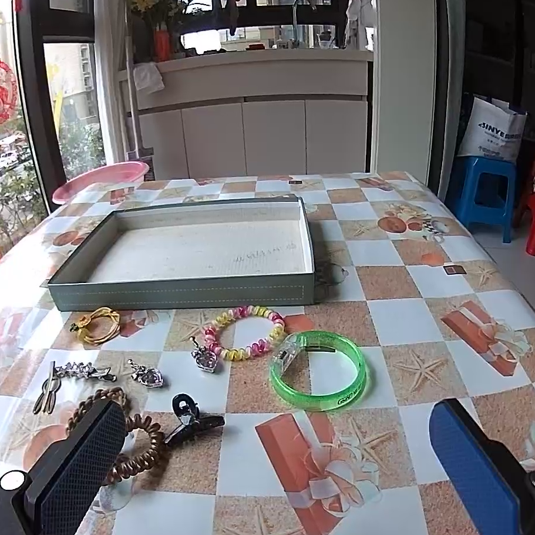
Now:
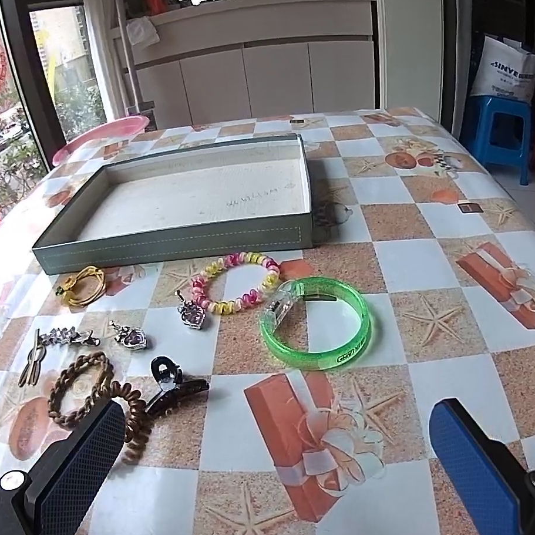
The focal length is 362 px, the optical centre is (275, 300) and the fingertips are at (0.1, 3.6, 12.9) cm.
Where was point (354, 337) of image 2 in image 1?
[351, 384]
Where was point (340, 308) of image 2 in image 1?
[339, 359]
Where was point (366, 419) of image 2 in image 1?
[363, 452]
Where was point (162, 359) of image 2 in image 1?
[183, 396]
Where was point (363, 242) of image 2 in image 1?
[358, 301]
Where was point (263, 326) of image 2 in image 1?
[272, 372]
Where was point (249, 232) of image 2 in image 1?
[256, 287]
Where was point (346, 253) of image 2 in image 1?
[343, 311]
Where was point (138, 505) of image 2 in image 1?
[158, 526]
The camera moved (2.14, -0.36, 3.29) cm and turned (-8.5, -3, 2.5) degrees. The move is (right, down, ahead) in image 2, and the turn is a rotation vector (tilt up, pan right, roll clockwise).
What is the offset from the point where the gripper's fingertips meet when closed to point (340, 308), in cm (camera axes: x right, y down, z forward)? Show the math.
In image 1: (339, 359)
Lens distortion: small
With the camera's turn undone = (339, 359) rotated by (8.5, 3, -2.5) degrees = (359, 302)
Disparity in x = 359 − 340 = 19 px
Pixels from centre = 359 − 275 = 84 px
Depth = (focal length × move right − pixels from centre × move ahead) ÷ disparity = (362 × 2.14 − 84 × 3.29) ÷ 19 = (774.68 − 276.36) ÷ 19 = 498.32 ÷ 19 = 26.2 cm
Right of the camera = (x − centre x) × depth ÷ focal length = (340 − 275) × 26.2 ÷ 362 = 4.7 cm
Down from the camera = (y − centre y) × depth ÷ focal length = (308 − 300) × 26.2 ÷ 362 = 0.6 cm
Offset = (right, down, depth) − fingertips = (4.7, 0.6, 26.2) − (0.1, 3.6, 12.9) = (4.6, -3.0, 13.3) cm
If I closed now, would that point be between the fingertips? no
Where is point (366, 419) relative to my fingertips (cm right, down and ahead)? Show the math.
In image 1: (363, 452)
Lens distortion: too large to triangulate
Depth ≈ 19.7 cm
Right of the camera ≈ 5.3 cm
Down from the camera ≈ 6.9 cm
Offset = (right, down, depth) − fingertips = (5.3, 6.9, 19.7) − (0.1, 3.6, 12.9) = (5.2, 3.3, 6.8) cm
If I closed now, would that point be between the fingertips? no
